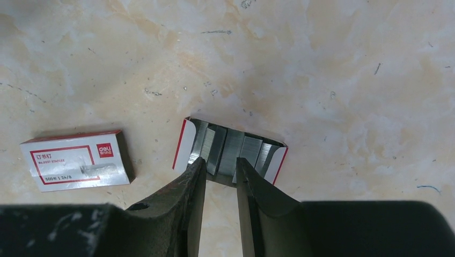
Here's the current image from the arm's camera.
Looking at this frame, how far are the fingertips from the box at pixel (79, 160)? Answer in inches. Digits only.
3.9
